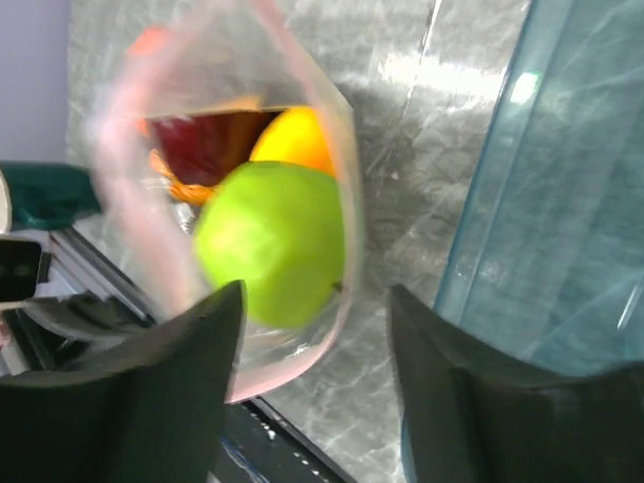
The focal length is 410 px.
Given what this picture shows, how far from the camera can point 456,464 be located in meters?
0.07

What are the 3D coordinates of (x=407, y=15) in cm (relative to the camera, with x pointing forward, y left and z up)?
(26.5, -5.5, 14.7)

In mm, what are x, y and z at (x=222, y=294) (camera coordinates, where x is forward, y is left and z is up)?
(130, 31, -17)

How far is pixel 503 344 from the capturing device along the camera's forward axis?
0.26m

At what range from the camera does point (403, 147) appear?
28.0 cm

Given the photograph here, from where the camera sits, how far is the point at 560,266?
232 millimetres

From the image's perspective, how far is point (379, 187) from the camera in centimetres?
29.6

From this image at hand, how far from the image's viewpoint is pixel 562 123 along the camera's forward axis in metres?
0.22

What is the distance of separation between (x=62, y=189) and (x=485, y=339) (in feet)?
1.63

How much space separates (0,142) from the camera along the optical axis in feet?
1.84

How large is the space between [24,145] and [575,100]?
668mm

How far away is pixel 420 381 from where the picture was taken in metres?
0.09

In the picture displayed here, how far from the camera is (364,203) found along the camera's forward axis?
0.30 metres

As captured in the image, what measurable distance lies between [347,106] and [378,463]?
0.28 meters

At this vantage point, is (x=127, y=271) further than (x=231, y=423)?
Yes

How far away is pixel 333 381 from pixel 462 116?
23.3cm

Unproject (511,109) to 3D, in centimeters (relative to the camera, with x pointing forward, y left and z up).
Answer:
(16.5, -7.7, 5.4)

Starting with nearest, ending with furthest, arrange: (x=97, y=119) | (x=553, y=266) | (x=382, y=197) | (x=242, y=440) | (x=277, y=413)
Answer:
(x=553, y=266) < (x=382, y=197) < (x=277, y=413) < (x=242, y=440) < (x=97, y=119)

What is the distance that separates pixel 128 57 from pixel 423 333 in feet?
1.64

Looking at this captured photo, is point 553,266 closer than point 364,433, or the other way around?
point 553,266

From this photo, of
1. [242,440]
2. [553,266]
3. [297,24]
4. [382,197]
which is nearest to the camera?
[553,266]

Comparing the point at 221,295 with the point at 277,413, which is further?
the point at 277,413

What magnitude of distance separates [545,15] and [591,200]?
0.359 ft
